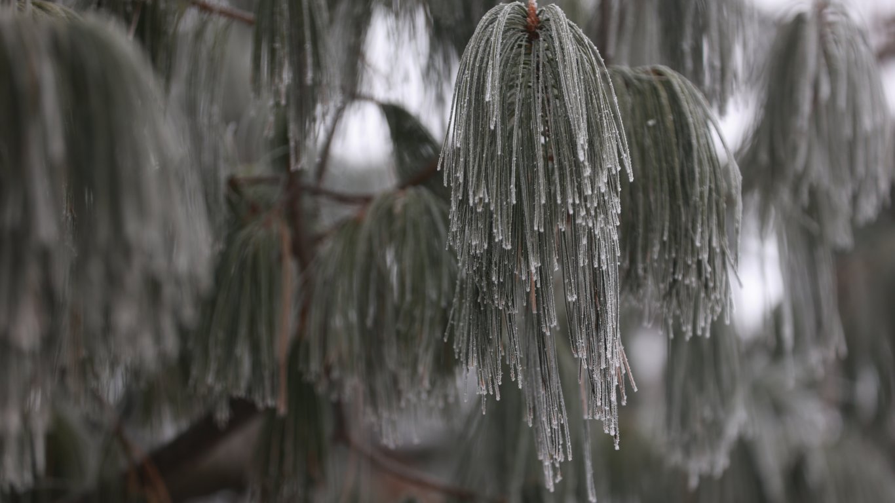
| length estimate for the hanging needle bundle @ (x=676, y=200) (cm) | 17.7 |
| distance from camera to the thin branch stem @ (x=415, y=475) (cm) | 100.5 |
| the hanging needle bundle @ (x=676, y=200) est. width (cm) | 7.6 |
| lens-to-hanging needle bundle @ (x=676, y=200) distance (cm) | 76.9 |
